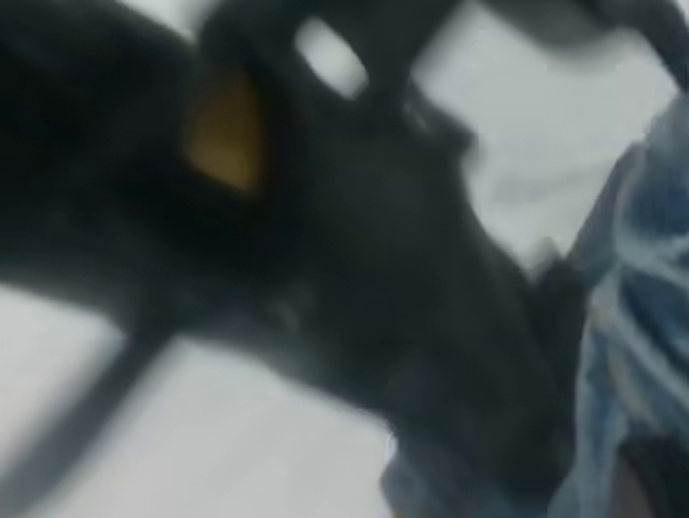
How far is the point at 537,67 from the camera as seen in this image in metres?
0.463

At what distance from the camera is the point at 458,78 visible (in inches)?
19.10

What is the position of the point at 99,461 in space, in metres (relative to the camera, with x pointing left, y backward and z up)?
(0.097, -0.520, -0.080)

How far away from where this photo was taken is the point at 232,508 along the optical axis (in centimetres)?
46.6

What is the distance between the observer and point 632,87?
0.434m

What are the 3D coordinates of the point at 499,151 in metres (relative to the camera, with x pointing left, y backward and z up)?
(-0.054, -0.458, 0.038)

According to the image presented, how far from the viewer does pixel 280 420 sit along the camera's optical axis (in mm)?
468

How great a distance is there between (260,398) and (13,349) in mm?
158

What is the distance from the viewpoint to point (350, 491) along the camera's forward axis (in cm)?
43.7

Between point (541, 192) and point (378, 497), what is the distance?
0.114 m

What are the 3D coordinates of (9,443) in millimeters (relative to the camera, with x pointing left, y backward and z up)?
(143, -558, -79)

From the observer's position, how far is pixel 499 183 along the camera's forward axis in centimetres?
45.3

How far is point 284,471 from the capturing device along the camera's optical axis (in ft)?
1.500

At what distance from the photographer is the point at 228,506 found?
1.535 feet
